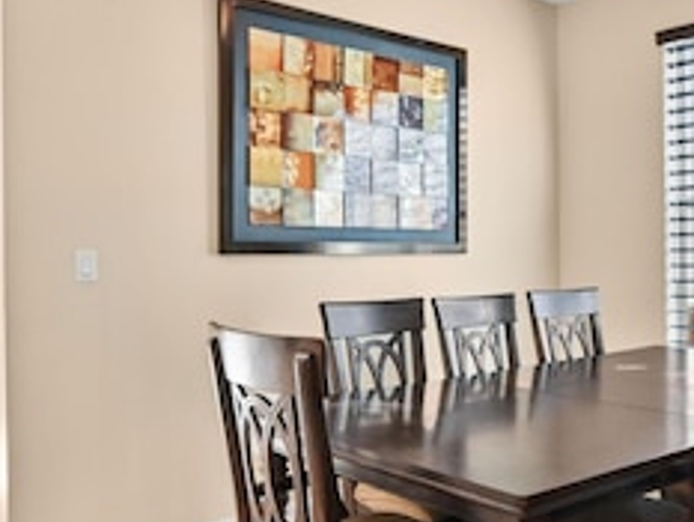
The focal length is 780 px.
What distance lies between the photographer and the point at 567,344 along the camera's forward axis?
313cm

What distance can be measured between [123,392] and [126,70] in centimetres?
121

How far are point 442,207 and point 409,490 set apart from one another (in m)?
2.59

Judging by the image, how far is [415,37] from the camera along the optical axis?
3922mm

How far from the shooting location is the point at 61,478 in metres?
2.83

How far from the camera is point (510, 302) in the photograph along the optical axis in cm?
301

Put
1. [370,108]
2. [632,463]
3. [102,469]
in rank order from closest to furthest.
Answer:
[632,463] < [102,469] < [370,108]

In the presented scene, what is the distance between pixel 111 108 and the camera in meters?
2.97

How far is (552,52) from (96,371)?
10.4ft

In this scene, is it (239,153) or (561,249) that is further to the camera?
(561,249)

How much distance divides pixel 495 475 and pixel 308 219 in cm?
215

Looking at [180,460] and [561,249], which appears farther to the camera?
[561,249]

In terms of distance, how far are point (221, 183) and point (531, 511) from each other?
218 centimetres

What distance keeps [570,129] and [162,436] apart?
2.88 m

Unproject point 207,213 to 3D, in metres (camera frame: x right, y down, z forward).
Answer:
(-0.56, -0.19, 3.21)

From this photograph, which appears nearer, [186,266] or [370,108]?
[186,266]

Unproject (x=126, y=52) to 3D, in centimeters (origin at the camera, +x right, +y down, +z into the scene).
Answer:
(-82, -78, 300)

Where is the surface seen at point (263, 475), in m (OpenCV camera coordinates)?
(-0.17, 0.46, 1.67)

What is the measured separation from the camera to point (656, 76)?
13.4 ft

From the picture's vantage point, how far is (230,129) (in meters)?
3.22

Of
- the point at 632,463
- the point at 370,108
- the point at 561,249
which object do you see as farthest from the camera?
the point at 561,249

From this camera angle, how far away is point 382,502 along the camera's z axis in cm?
227

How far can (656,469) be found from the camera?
1578 mm
